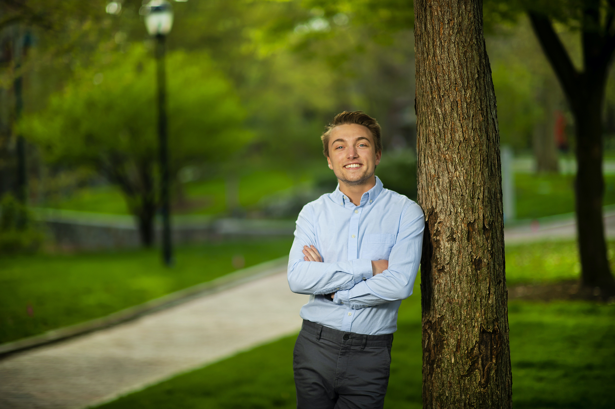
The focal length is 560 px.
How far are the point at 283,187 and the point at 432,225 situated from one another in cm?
3480

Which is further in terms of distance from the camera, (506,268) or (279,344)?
(506,268)

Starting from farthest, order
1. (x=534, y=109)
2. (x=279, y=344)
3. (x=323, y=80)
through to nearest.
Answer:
1. (x=323, y=80)
2. (x=534, y=109)
3. (x=279, y=344)

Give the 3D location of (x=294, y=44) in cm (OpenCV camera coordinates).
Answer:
(-24, -305, 1073)

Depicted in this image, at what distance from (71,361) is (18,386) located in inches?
38.8

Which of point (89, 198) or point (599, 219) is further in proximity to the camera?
point (89, 198)

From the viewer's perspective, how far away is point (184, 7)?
83.6 ft

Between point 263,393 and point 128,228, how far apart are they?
19599mm

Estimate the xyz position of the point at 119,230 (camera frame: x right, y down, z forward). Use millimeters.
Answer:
(-7919, 1112, 23703)

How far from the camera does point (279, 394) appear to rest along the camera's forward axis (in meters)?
5.15

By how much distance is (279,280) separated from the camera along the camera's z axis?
12.2 m

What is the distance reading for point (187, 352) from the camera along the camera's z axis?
7.10 metres

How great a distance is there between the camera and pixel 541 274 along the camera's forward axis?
32.8 feet

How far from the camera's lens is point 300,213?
9.84 feet

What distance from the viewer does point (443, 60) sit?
9.25ft

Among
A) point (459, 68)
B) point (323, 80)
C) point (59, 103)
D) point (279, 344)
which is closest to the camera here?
point (459, 68)

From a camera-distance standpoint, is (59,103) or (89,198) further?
(89,198)

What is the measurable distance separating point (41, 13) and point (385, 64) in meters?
22.2

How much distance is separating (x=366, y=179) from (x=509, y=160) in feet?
58.0

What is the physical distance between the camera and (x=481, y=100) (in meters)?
2.81

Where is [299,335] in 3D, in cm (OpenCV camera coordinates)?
(-4, 67, 287)

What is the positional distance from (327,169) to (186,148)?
42.6ft

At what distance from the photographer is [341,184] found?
2.95 meters
